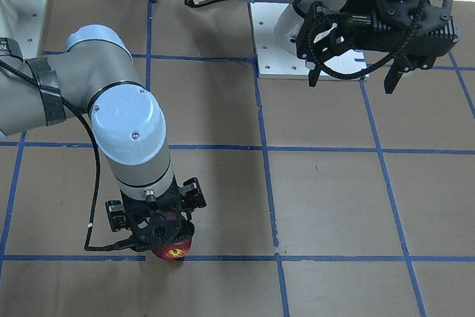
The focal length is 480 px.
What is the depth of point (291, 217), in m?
0.907
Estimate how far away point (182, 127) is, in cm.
99.8
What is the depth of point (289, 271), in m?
0.855
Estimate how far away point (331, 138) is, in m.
1.002
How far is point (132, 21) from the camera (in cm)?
114.5
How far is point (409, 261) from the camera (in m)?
0.870
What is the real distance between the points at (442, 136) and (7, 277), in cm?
91.3
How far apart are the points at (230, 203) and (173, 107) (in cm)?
25.4
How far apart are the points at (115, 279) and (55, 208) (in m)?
0.182
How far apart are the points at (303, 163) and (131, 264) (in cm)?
40.1
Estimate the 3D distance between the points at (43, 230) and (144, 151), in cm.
42.5
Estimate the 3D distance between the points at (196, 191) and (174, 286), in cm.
21.2
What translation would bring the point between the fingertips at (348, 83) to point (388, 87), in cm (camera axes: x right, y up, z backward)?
4.3, -0.8, 1.5
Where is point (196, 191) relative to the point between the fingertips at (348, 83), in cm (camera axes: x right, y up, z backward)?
-18.2, -13.3, -11.4
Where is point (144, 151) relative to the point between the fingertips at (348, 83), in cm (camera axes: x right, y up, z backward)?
-24.4, -8.8, 6.8
